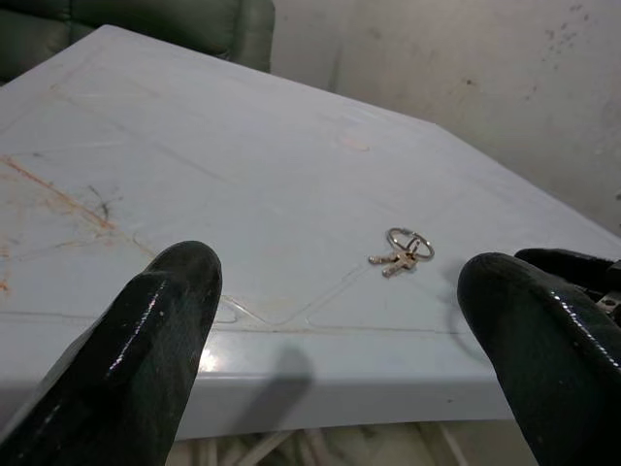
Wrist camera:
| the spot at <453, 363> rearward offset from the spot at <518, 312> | 5.5 inches |
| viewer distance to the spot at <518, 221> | 19.1 inches |
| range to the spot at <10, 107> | 12.3 inches |
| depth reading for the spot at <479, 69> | 38.5 inches |
